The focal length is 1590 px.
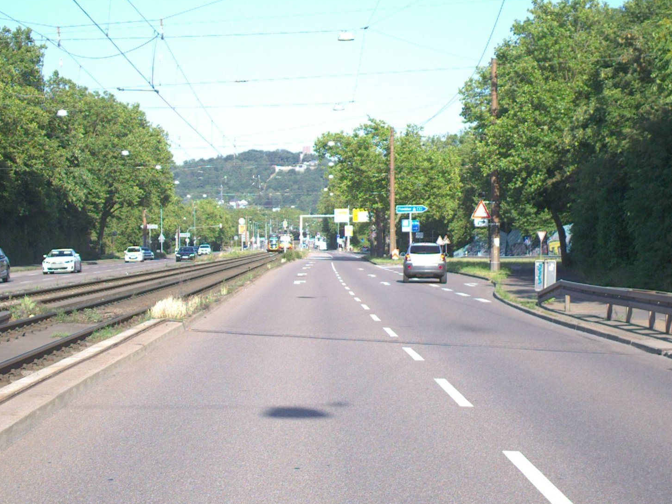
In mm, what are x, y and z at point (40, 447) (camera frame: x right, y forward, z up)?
(-2084, 11187, -1368)

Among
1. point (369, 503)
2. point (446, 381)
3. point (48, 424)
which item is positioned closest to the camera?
point (369, 503)

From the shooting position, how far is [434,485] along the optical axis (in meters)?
9.83

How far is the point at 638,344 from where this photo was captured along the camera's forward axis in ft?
80.5

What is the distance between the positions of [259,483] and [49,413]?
10.0ft

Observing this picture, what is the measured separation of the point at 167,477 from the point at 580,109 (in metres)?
71.1

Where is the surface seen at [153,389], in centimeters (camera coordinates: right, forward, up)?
(-180, 1565, -134)

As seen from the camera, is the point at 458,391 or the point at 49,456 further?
the point at 458,391

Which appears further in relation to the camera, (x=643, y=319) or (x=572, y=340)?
(x=643, y=319)

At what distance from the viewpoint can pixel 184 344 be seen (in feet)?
74.0

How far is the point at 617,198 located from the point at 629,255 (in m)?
2.02

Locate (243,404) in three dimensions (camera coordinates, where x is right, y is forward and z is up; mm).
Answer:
(-830, 14289, -1365)

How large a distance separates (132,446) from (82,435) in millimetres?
774

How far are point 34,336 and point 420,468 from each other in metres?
15.4

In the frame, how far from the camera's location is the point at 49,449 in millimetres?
11005

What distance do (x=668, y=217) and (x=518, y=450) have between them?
1232 inches

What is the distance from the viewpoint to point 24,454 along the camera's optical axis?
10746mm

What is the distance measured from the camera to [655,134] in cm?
4336

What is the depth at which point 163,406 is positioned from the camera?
14.1 m

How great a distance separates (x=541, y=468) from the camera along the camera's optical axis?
10.6 meters

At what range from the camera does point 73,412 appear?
43.7 ft

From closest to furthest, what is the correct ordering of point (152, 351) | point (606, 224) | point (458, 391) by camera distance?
1. point (458, 391)
2. point (152, 351)
3. point (606, 224)

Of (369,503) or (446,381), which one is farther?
(446,381)
